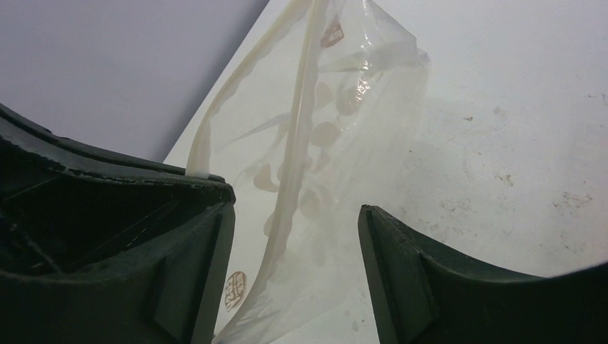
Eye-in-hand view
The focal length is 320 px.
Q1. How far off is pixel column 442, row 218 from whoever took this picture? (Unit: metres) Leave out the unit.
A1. 0.392

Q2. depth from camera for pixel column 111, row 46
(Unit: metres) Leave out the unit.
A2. 0.466

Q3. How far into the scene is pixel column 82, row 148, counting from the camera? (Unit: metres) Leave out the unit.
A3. 0.119

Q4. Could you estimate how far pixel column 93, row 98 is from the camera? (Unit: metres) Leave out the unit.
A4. 0.470

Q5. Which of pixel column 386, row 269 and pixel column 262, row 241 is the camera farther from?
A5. pixel column 262, row 241

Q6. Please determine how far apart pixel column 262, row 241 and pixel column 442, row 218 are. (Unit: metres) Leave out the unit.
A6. 0.246

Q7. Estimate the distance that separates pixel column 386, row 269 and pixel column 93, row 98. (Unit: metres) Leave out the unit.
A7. 0.523

